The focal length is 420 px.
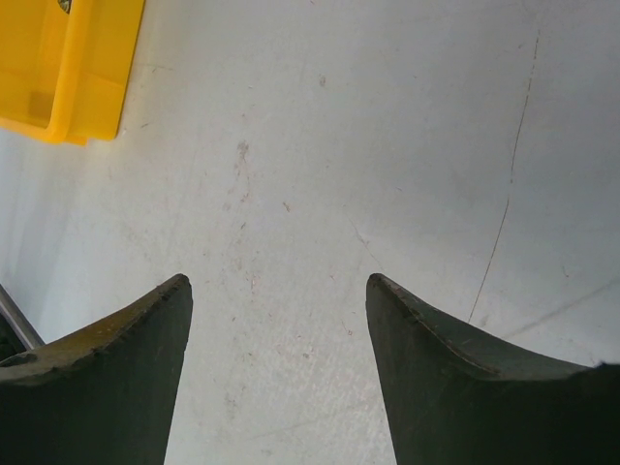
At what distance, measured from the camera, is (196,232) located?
0.998 feet

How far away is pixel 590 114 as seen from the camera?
0.577ft

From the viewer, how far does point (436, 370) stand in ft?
0.275

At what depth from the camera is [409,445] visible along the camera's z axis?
0.336 ft

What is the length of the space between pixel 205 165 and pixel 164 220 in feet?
0.201

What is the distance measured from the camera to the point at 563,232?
7.01 inches

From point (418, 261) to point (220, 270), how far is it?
0.457 ft

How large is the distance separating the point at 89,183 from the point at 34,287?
0.158 m

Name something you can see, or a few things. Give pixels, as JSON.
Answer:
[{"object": "smooth yellow plastic bin", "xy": [58, 58]}]

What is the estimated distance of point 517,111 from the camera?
0.191 meters

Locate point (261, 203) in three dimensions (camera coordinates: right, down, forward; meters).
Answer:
(-0.032, -0.019, 0.270)

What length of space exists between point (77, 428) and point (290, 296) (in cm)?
19.0

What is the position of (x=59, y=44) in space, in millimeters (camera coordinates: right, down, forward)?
(-289, -218, 456)

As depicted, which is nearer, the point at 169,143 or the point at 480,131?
the point at 480,131

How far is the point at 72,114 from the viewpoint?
329 millimetres

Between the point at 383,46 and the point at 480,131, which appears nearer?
the point at 480,131

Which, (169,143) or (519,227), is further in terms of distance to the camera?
(169,143)

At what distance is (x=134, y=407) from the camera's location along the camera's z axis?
0.293 feet
